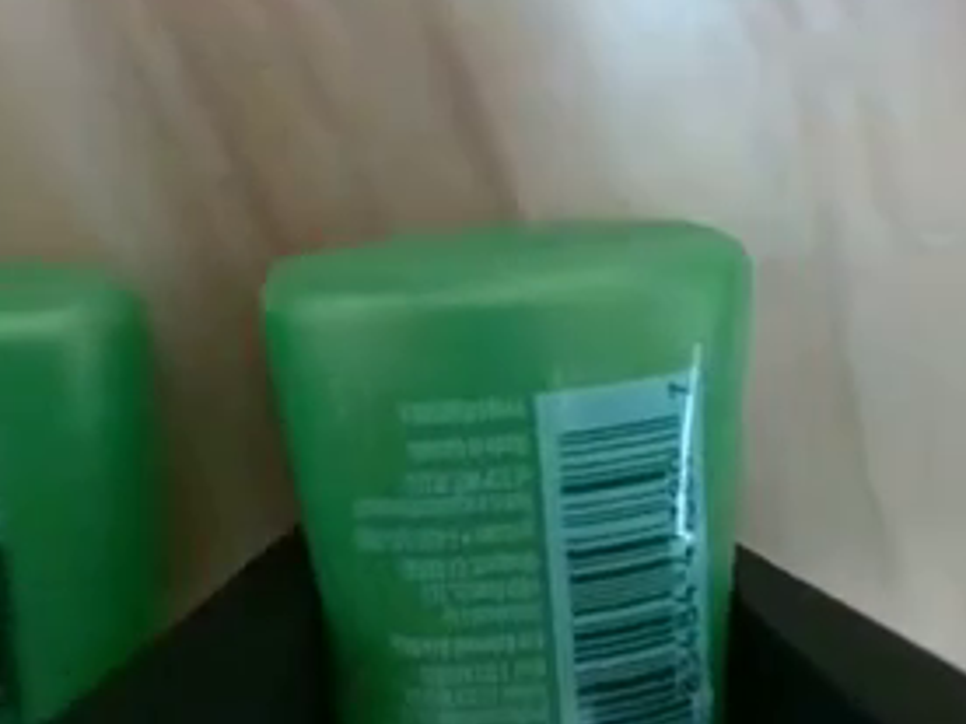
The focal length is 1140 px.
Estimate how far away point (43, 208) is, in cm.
10.2
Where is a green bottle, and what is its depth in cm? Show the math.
Pixel: (519, 592)
Edges: (327, 617), (726, 617)
Apparent size = 726 − 327 = 399 px
Real size ≈ 3.0 cm
Depth = focal length × real size / apparent size = 1140 × 3.0 / 399 = 8.6 cm
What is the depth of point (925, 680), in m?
0.07
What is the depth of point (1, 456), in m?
0.08
